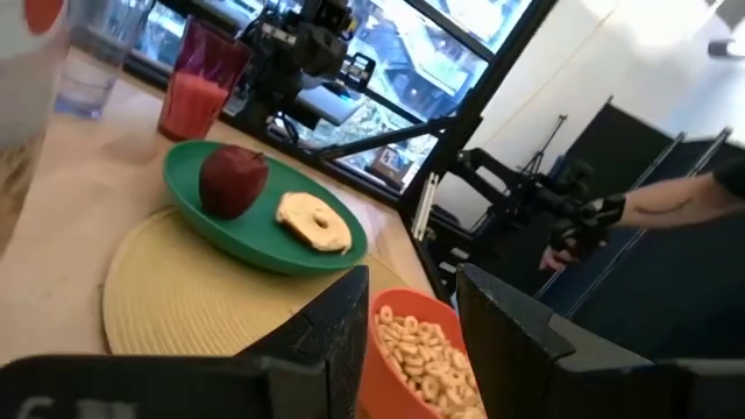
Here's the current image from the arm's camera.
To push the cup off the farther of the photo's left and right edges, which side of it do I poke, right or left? left
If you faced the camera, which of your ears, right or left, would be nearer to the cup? right
